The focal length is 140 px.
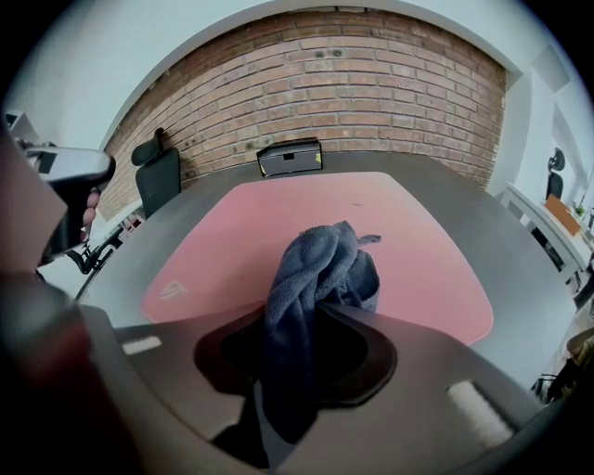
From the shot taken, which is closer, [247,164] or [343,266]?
[343,266]

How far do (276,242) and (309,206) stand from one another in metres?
0.099

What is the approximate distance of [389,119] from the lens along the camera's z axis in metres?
0.447

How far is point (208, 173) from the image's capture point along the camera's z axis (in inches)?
28.78

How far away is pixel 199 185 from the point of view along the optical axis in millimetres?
546

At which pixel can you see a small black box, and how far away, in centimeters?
[290, 159], 39.9 centimeters

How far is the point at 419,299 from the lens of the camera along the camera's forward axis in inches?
4.06

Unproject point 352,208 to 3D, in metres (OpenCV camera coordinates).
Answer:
(0.093, -0.042, 0.227)

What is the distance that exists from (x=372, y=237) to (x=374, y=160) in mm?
413

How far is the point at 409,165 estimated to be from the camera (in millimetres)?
381

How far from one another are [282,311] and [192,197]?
0.537m

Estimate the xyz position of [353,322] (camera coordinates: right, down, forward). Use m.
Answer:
(0.031, 0.050, 0.068)

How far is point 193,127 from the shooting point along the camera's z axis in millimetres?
552

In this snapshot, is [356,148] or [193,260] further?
[356,148]

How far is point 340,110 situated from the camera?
47.0 centimetres

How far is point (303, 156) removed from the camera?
1.280 feet

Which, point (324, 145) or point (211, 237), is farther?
point (324, 145)

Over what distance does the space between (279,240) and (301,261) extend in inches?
3.83
